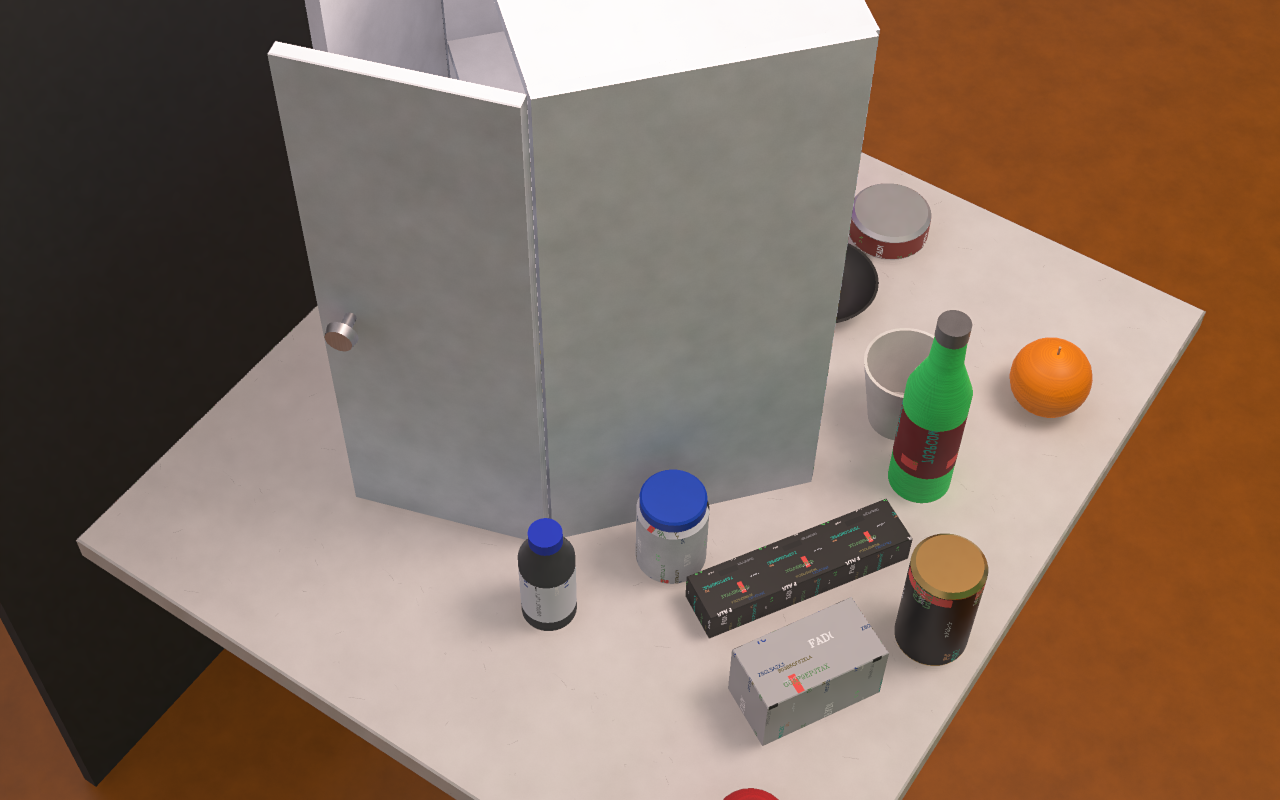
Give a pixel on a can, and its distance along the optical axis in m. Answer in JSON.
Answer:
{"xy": [890, 221], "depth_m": 1.903}

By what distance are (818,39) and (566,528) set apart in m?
0.578

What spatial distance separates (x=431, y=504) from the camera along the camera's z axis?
1.696 m

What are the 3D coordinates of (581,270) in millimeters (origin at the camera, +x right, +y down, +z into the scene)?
(-45, -100, 1412)

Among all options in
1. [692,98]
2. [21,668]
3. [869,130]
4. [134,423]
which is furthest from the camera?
[869,130]

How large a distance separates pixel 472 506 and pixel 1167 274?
5.234 ft

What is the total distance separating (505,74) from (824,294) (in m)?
0.378

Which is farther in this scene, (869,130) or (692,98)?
(869,130)

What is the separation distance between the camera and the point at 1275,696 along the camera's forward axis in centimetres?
243.8

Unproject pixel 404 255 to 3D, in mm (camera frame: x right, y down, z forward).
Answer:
(-183, -112, 1418)

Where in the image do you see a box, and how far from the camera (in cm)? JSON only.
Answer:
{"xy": [807, 670], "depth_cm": 154.1}

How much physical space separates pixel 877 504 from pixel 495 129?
1.946ft

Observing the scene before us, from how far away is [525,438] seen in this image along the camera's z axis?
1.567 m

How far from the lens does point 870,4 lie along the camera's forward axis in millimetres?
3277

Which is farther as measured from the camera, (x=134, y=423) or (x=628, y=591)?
(x=134, y=423)

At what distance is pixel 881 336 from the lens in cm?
174.5

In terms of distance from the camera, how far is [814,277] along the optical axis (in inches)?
58.99

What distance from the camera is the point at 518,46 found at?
1.291 meters

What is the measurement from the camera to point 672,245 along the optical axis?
1.418 metres
